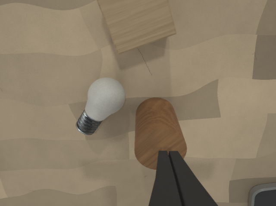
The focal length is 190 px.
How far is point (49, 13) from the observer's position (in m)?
0.129

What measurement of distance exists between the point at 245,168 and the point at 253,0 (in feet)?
0.505

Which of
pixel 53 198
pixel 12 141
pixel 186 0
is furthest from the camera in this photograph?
pixel 53 198

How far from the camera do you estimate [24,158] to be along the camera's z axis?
0.188 m

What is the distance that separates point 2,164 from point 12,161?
12 millimetres

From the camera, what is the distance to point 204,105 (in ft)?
0.525

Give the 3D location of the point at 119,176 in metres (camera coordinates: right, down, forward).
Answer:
(-0.019, 0.078, 0.198)

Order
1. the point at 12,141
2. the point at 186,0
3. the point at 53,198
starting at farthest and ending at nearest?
the point at 53,198 > the point at 12,141 > the point at 186,0

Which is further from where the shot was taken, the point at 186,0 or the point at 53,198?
the point at 53,198

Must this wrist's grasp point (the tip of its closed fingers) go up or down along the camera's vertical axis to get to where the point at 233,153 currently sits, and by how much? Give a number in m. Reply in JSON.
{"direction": "down", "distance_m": 0.020}

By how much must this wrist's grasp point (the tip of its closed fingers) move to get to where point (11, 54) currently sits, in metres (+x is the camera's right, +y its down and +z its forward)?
(-0.111, -0.065, 0.036)

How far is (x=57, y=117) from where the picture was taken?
16.6 centimetres

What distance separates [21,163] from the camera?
0.190 metres

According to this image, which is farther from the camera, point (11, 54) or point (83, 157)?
point (83, 157)

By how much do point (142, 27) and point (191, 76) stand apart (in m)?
0.065

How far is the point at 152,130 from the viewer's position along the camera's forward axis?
116 mm

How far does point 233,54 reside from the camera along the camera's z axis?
0.462ft

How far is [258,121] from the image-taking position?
0.167 m

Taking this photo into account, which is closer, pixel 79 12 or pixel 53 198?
pixel 79 12

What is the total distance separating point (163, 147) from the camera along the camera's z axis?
0.398 feet

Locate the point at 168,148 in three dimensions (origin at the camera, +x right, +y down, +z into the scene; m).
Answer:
(0.020, 0.029, 0.122)

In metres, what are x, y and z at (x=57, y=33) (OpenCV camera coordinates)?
(-0.057, -0.050, 0.135)

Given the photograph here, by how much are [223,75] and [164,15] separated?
0.077 m

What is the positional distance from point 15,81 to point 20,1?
5.9 cm

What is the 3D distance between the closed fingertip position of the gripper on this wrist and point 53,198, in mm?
174
